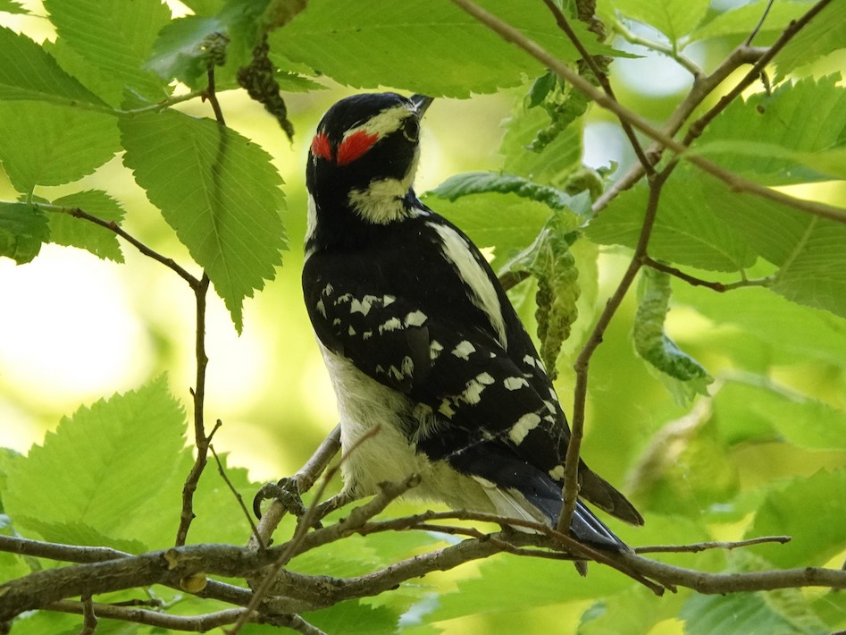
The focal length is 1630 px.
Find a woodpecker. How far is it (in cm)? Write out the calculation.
Position in the image: (427, 337)
Edges: (321, 122), (588, 543)
Apparent size = √((588 − 321)² + (543 − 122)²) = 499 px
Real size ≈ 16.9 cm
Distance from the camera = focal length × real size ÷ apparent size = 1630 × 16.9 ÷ 499 = 55.2 cm
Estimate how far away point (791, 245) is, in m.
0.385
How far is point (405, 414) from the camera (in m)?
0.555
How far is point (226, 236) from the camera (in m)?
0.405
